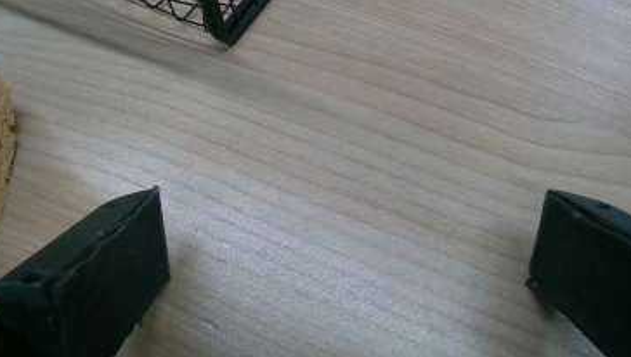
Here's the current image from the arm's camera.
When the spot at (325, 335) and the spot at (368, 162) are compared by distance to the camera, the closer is the spot at (325, 335).
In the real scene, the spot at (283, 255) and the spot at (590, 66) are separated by 12 cm, point to point.
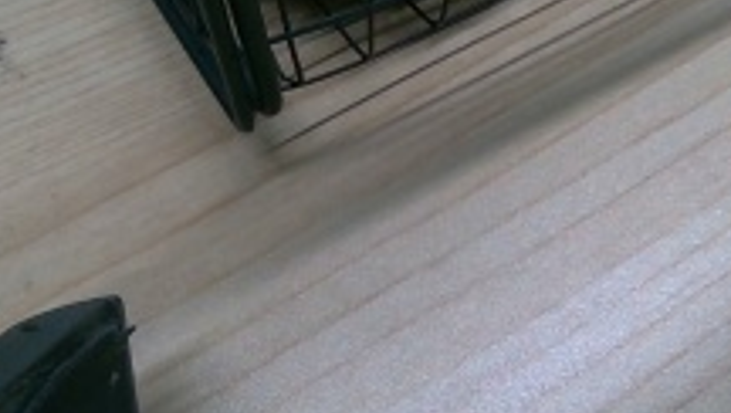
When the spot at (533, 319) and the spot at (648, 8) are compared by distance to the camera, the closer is the spot at (533, 319).
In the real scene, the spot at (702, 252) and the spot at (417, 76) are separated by 5 cm, point to point.
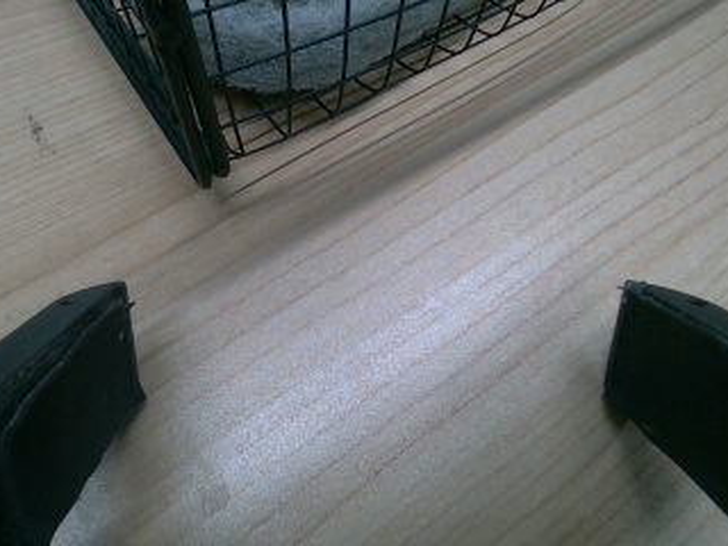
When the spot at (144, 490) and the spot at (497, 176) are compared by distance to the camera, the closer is the spot at (144, 490).
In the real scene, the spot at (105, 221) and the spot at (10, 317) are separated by 3 cm, point to point.
